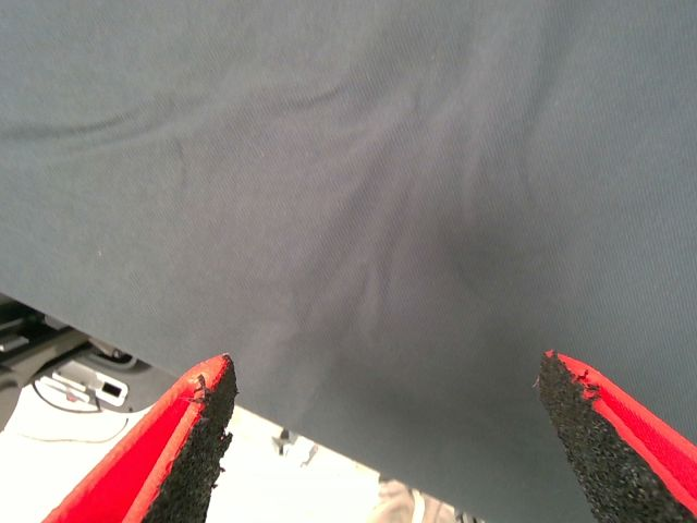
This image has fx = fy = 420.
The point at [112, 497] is 0.109 m above the tabletop.
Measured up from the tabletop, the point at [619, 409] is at 0.089 m.
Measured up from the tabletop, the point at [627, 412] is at 0.091 m.
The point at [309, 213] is 0.000 m above the tabletop.
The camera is 0.154 m above the tabletop.
